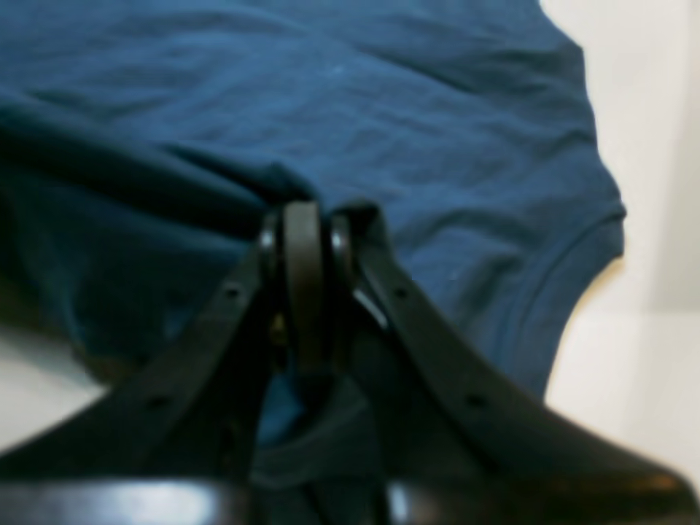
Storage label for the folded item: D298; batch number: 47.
[request] Less than 620 mm between the lens and the t-shirt at x=362, y=109? Answer yes or no.
[reply] yes
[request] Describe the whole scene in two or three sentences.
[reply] A piece of dark blue fabric, which looks like a shirt, lies on a pale surface. A dark gripper reaches in from the bottom of the view, and part of the fabric is bunched up at its tips. The gripper and the nearby folds look blurry.
[request] Let me check the distance from point x=612, y=397 to the t-shirt at x=362, y=109.
[reply] approximately 211 mm
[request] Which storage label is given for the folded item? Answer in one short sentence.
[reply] The storage label is D298.
[request] Which is nearest the camera out of point x=612, y=397 and point x=204, y=384?
[reply] point x=204, y=384
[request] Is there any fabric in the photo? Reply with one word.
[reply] Yes
[request] What's the depth of point x=651, y=316 in this frame?
[reply] approximately 227 mm
